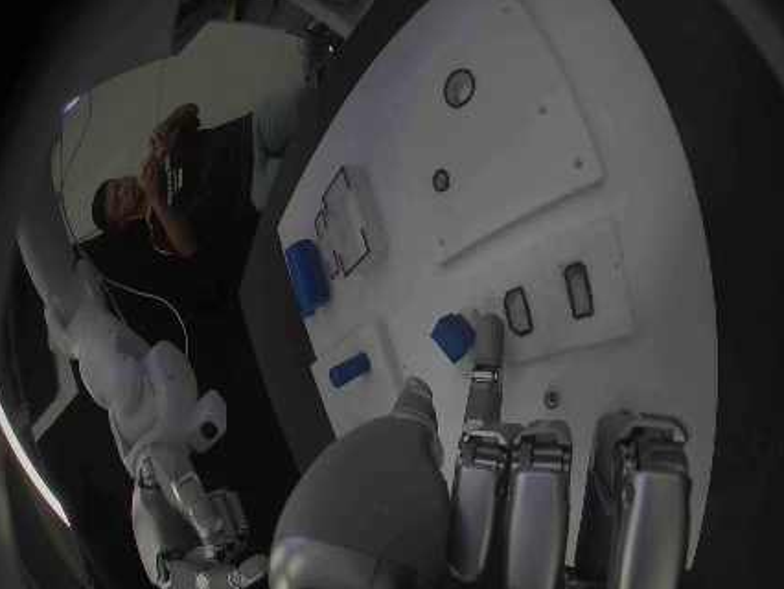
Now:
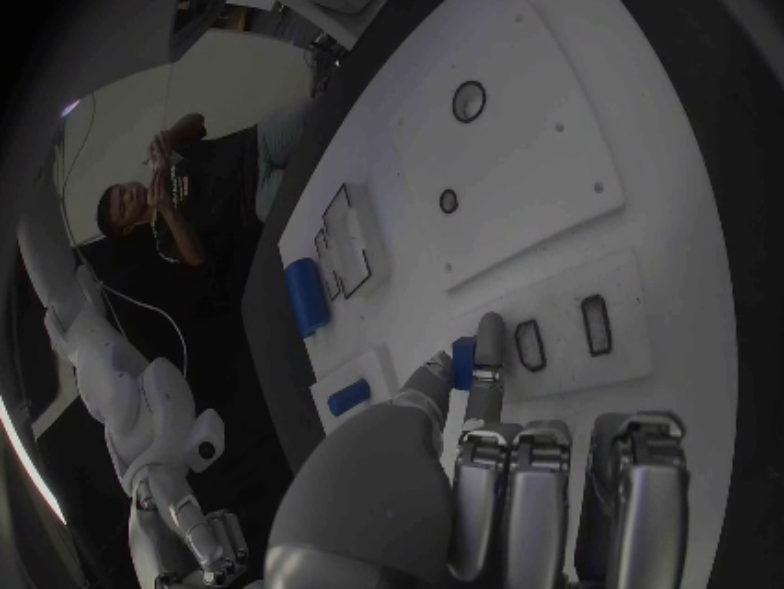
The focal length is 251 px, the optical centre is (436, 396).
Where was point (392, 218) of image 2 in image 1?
[389, 198]
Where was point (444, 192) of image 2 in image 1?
[437, 172]
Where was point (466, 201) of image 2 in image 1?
[457, 180]
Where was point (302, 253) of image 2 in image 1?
[302, 234]
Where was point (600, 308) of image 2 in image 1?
[582, 274]
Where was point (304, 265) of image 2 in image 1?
[304, 247]
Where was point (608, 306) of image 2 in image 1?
[589, 272]
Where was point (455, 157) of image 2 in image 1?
[447, 140]
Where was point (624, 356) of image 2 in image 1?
[605, 318]
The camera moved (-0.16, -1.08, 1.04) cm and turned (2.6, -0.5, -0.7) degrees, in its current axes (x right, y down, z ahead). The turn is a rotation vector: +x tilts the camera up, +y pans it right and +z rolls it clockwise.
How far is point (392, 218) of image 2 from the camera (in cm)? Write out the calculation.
In image 1: (389, 198)
Lens distortion: too large to triangulate
Estimated depth ≈ 16.4 cm
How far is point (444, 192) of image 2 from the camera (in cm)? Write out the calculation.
In image 1: (437, 172)
Lens distortion: too large to triangulate
Estimated depth ≈ 12.9 cm
